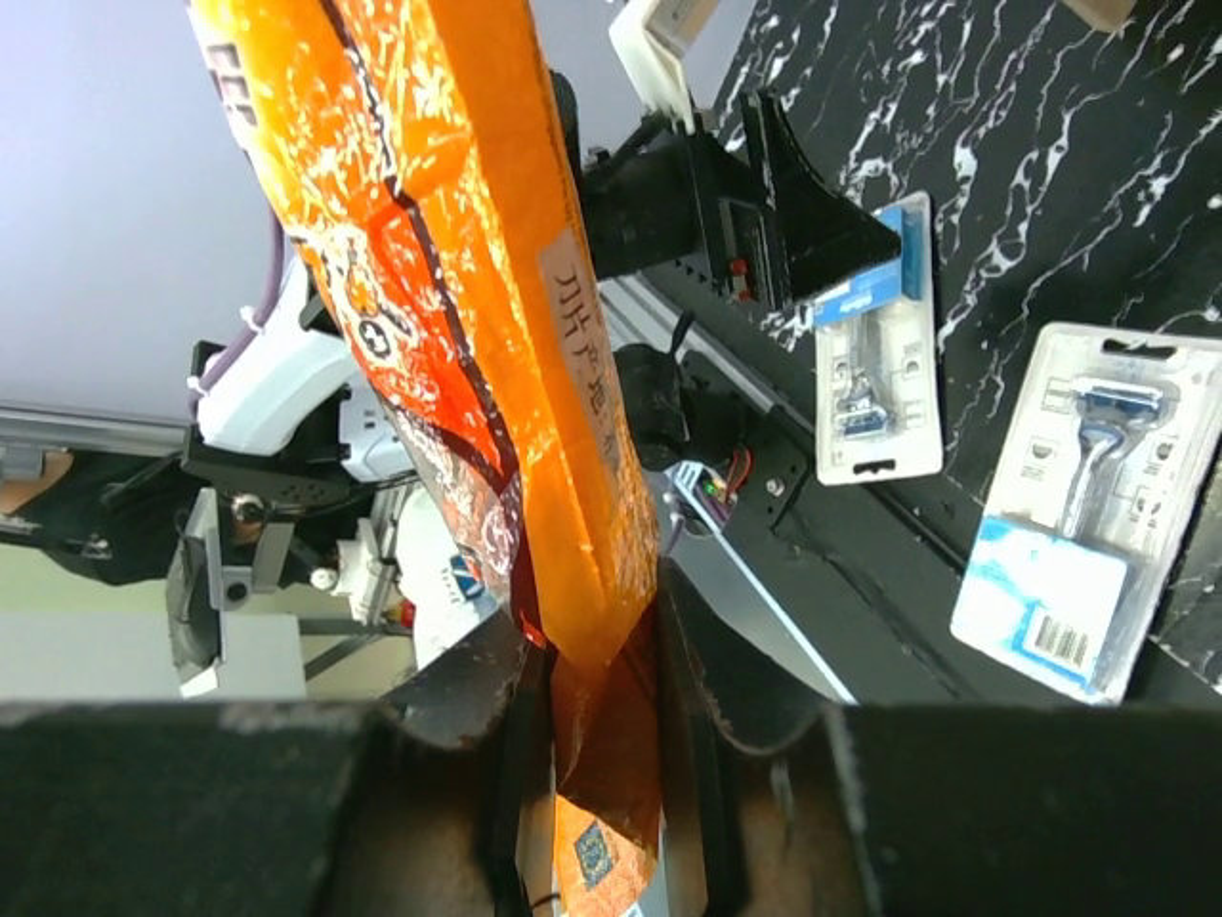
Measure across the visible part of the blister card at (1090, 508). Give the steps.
True size ≈ 19.5 cm
Endpoints: (1038, 679), (1145, 334)
Size in pixels = sqrt((1145 - 1038)^2 + (679 - 334)^2) = 361 px
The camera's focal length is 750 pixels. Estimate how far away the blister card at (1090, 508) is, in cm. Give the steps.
Distance from the camera = focal length * true size / size in pixels = 750 * 19.5 / 361 = 40.5 cm
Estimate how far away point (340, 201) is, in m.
0.069
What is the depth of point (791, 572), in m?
0.585
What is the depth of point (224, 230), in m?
0.693
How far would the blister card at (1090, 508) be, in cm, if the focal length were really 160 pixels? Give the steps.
Distance from the camera = focal length * true size / size in pixels = 160 * 19.5 / 361 = 8.6 cm
